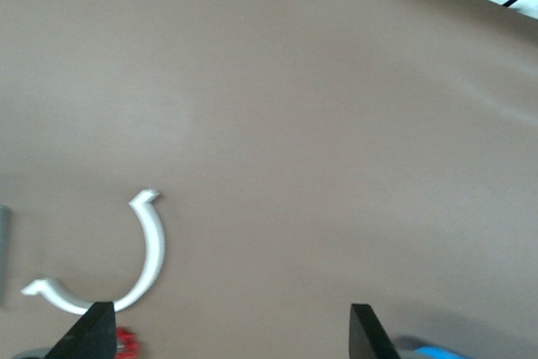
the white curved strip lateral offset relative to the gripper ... 10 in left.
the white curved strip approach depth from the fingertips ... 12 in.
